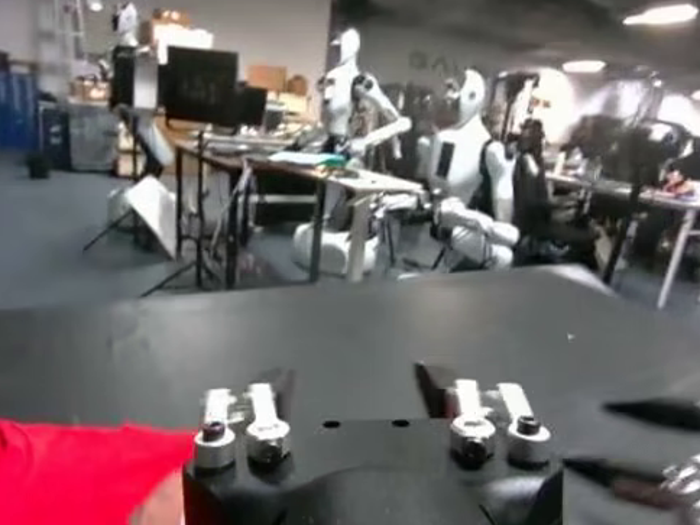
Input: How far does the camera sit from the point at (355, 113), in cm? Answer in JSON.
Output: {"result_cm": 296.9}
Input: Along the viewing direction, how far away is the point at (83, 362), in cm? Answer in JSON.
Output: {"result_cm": 44.5}
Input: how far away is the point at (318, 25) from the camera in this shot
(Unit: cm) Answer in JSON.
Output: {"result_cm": 722.9}
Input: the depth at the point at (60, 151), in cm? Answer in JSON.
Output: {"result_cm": 566.5}
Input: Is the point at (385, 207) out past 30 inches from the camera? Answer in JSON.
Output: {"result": true}
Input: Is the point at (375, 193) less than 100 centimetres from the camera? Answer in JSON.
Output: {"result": false}
